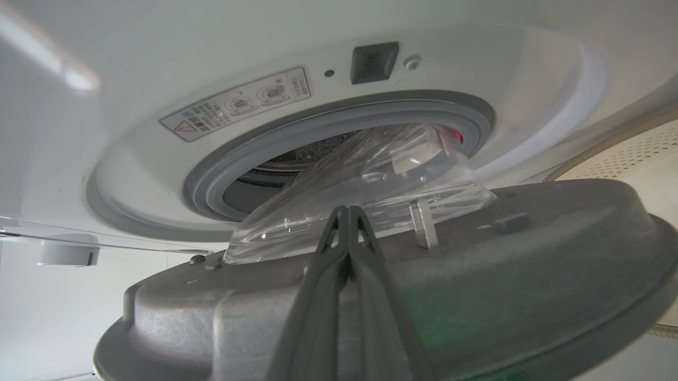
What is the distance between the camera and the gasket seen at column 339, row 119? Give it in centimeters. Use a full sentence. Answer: The gasket seen at column 339, row 119 has a depth from the camera of 15.4 centimeters.
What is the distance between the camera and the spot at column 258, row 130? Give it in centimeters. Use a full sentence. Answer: The spot at column 258, row 130 has a depth from the camera of 15.9 centimeters.
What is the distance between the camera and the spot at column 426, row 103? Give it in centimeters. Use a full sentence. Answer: The spot at column 426, row 103 has a depth from the camera of 15.7 centimeters.
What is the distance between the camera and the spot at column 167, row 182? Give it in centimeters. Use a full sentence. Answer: The spot at column 167, row 182 has a depth from the camera of 19.5 centimeters.
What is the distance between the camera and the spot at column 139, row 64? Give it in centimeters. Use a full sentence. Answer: The spot at column 139, row 64 has a depth from the camera of 8.8 centimeters.
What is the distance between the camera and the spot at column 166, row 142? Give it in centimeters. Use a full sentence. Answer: The spot at column 166, row 142 has a depth from the camera of 14.5 centimeters.
